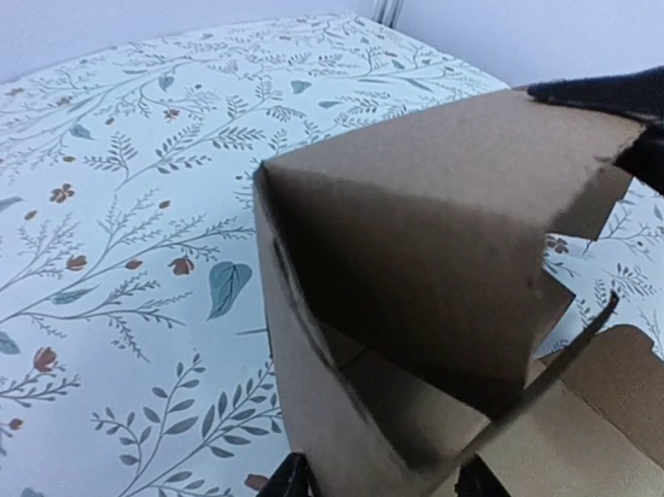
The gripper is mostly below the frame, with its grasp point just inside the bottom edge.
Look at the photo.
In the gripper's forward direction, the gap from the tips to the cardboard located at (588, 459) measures 4.1 cm.
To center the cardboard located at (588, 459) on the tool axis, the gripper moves 9.1 cm right and 5.7 cm down.
